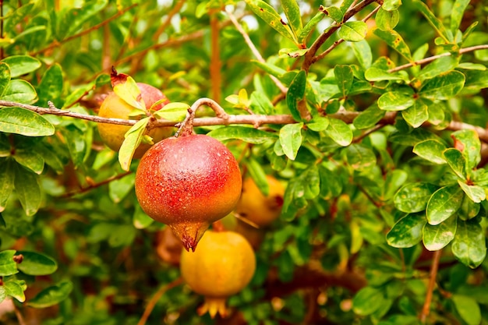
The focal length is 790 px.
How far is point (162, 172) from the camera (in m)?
0.524
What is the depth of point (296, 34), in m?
0.572
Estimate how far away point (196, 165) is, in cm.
52.4
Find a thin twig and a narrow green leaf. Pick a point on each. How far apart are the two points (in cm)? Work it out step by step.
Thin twig: pixel (83, 32), depth: about 75.0 cm
Narrow green leaf: pixel (242, 134), depth: about 61.0 cm
Offset in the image plane: about 18.3 cm
Depth offset = 75.0 - 61.0 = 14.0 cm
Straight-line distance = sqrt(offset in the image plane^2 + depth offset^2) = sqrt(18.3^2 + 14.0^2) = 23.0 cm
